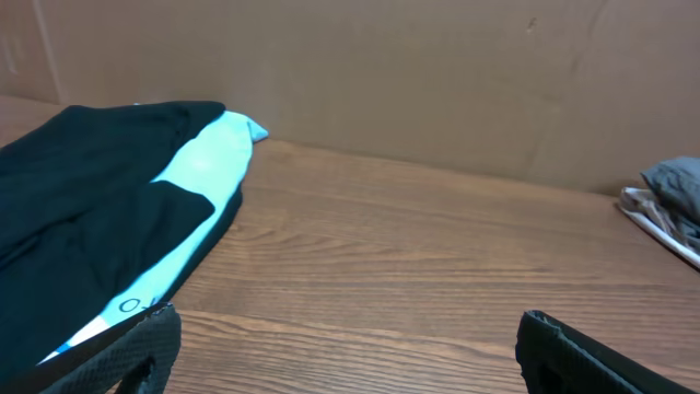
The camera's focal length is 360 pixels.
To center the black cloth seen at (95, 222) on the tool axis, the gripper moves 21 centimeters left and 8 centimeters down.
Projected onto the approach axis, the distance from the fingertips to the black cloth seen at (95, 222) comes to 18 centimeters.
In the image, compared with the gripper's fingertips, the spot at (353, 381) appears lower.
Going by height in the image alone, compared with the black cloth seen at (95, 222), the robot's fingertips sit lower.
